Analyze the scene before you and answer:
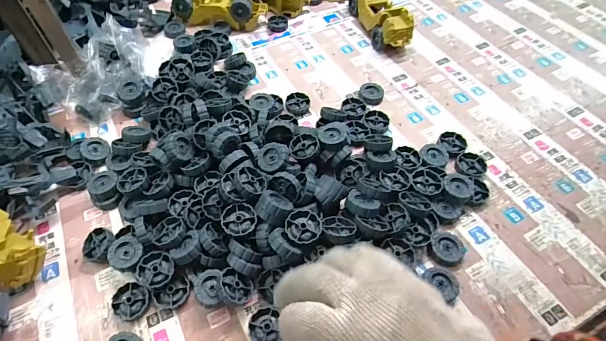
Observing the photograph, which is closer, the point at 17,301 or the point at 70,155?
the point at 17,301

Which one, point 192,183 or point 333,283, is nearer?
point 333,283

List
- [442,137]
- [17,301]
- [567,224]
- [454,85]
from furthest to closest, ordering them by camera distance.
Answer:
[454,85]
[442,137]
[567,224]
[17,301]

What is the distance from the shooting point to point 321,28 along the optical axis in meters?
0.680

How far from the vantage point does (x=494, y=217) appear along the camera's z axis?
0.468 meters

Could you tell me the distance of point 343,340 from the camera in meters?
0.232

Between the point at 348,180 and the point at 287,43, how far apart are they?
0.311 metres

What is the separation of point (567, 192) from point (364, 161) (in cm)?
25.7

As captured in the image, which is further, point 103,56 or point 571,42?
point 571,42

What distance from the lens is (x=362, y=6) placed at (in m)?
0.668

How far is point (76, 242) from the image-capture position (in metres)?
0.410

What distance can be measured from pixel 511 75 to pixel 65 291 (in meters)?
0.717

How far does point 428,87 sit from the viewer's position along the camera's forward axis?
0.601 metres

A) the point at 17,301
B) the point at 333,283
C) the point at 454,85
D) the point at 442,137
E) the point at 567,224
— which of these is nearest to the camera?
the point at 333,283

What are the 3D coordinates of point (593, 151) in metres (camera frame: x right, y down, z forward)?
(0.399, -0.027, 0.530)

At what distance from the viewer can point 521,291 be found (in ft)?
1.374

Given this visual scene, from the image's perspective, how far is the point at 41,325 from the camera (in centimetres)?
35.8

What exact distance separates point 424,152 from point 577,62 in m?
0.345

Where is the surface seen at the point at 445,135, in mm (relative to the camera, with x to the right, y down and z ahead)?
(203, -52, 534)

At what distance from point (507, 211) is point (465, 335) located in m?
0.263

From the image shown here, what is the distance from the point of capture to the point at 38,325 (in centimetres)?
35.8

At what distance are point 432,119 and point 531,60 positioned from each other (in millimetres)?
239

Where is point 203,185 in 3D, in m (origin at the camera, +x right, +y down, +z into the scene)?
(-0.124, 0.018, 0.432)
